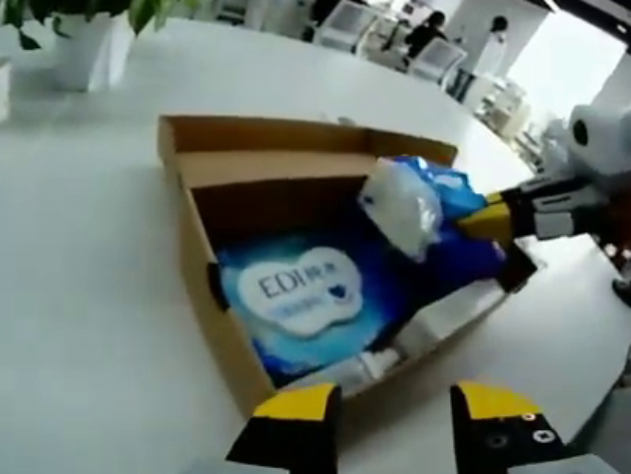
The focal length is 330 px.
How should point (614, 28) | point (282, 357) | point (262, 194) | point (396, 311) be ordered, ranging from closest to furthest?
1. point (282, 357)
2. point (262, 194)
3. point (396, 311)
4. point (614, 28)

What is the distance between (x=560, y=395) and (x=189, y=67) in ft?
2.573

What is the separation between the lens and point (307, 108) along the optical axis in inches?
22.28

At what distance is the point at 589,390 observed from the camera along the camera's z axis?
0.285 m

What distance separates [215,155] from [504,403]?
341mm

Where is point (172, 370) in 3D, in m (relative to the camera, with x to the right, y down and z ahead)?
(-0.106, 0.089, 0.203)

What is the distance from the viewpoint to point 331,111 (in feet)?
1.938

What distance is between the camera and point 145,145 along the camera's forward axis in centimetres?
35.6

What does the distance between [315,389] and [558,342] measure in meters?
0.407

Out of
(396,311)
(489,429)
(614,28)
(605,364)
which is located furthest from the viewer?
(614,28)

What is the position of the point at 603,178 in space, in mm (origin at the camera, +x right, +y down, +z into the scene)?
(215, -48, 177)

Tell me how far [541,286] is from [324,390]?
0.468 m

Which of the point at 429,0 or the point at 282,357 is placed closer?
the point at 282,357

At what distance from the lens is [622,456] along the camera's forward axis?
0.569ft

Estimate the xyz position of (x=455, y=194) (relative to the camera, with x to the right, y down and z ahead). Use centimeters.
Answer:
(11.7, -3.7, 25.8)

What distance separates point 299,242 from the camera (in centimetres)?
29.0

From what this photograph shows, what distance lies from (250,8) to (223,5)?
0.314 meters

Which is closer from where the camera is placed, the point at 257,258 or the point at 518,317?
the point at 257,258

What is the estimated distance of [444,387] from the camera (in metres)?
0.256

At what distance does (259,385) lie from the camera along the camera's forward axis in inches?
5.81

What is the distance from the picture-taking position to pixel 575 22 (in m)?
3.240

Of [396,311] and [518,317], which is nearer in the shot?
[396,311]

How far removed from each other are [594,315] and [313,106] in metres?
0.641
